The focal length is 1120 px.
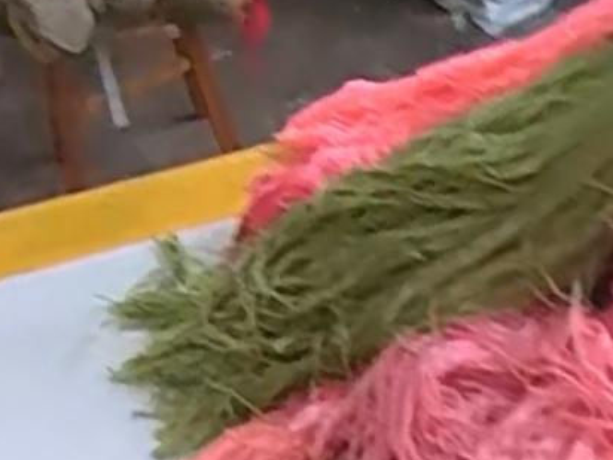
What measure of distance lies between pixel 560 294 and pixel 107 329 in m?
0.27

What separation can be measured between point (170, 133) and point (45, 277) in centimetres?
137.1

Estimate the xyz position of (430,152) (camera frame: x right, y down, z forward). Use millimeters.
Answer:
(62, -38, 561)

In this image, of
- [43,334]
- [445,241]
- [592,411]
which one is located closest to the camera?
[592,411]

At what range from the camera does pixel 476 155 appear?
1.791 ft

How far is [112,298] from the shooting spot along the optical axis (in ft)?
2.23

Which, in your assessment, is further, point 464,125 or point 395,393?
point 464,125

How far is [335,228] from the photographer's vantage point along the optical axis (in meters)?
0.57

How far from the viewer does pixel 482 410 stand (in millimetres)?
505

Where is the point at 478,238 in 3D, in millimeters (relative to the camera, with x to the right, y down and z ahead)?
(82, 4, 534)

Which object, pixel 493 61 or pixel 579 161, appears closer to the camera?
pixel 579 161

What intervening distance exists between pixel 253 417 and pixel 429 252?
0.389 ft

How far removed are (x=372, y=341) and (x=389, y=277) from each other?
0.03 metres

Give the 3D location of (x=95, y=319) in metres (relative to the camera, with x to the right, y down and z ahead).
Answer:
(-0.125, 0.053, 0.662)

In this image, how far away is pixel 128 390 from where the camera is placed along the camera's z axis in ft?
1.97

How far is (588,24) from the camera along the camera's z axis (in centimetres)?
59.1

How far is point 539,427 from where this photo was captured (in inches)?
19.26

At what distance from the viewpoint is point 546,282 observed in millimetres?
527

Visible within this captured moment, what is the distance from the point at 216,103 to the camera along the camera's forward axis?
2123 mm

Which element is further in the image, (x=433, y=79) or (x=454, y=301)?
(x=433, y=79)

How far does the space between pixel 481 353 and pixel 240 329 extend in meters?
0.13

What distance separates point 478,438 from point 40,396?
247 millimetres

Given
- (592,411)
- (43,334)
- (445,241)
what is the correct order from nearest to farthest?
(592,411)
(445,241)
(43,334)
